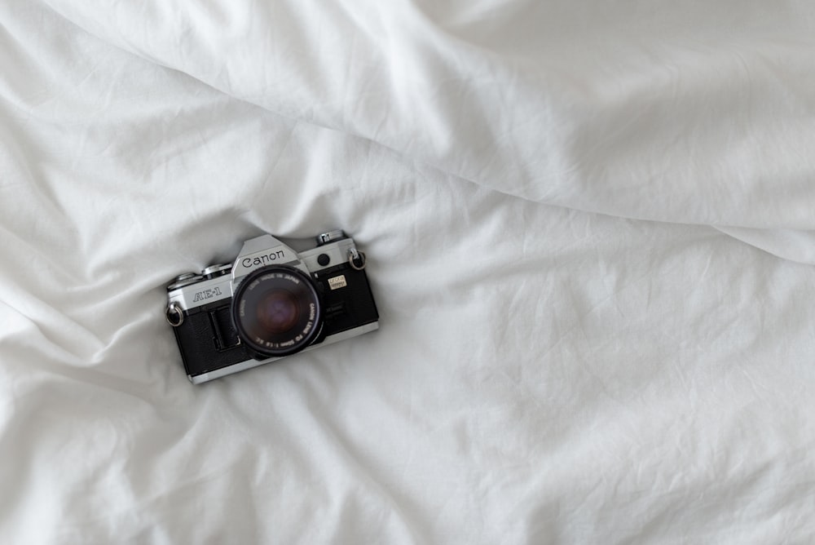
1. what is distance of the black and silver camera at column 270, row 304 to the camera
(A) 442 millimetres
(B) 789 millimetres
(B) 789 millimetres
2. what is distance of the surface at column 22, row 346 to the camera
(A) 1874 millimetres
(B) 760 millimetres
(C) 2943 millimetres
(D) 1193 millimetres
(B) 760 millimetres
3. what is distance of the surface at column 433, row 96 to the camera
(A) 440 millimetres
(B) 733 millimetres
(C) 1220 millimetres
(D) 264 millimetres
(B) 733 millimetres
4. what is distance of the surface at column 132, row 358 to the camera
(A) 2831 millimetres
(B) 795 millimetres
(C) 1500 millimetres
(D) 5342 millimetres
(B) 795 millimetres
5. what is distance of the surface at column 808, row 397 to the camera
(A) 798 millimetres
(B) 392 millimetres
(A) 798 millimetres
6. Measure the straight-line distance from the surface at column 132, row 358 to the black and silver camera at column 270, row 304.
(A) 72 millimetres
(B) 157 millimetres
(C) 106 millimetres
(D) 233 millimetres
(C) 106 millimetres
